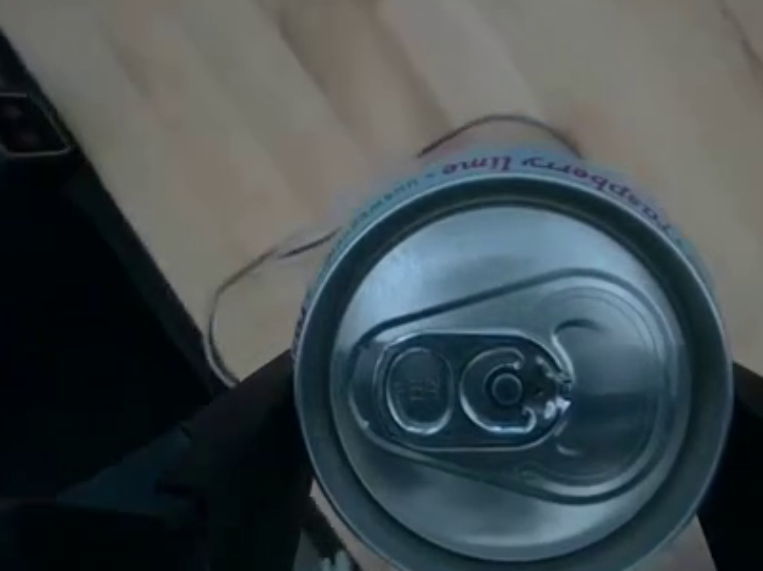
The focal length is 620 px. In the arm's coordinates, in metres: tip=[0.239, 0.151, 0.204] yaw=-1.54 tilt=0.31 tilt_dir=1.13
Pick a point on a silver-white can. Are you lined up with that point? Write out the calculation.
Silver-white can: pixel (508, 385)
Spot straight below the gripper: (485, 368)
Gap right in the image ≈ 0.008 m
Gap up in the image ≈ 0.010 m, after correcting for the viewing angle (in raw pixels, the point is below the landing spot)
Image right, in the arm's axes = (cos(yaw), sin(yaw)) = (cos(-1.54), sin(-1.54)) = (0.031, -1.000)
Image up, in the arm's axes = (-sin(yaw), cos(yaw)) = (1.000, 0.031)
Move = gap right × image right + gap up × image up = 0.008 × (0.031, -1.000) + 0.010 × (1.000, 0.031) = (0.010, -0.008) m
Target = tip + move = (0.239, 0.151) + (0.010, -0.008) = (0.249, 0.143) m
Length of the move = √(0.010² + (-0.008)²) = 0.013 m
Lined up (within 0.02 m)? 0.013 < 0.02, so yes
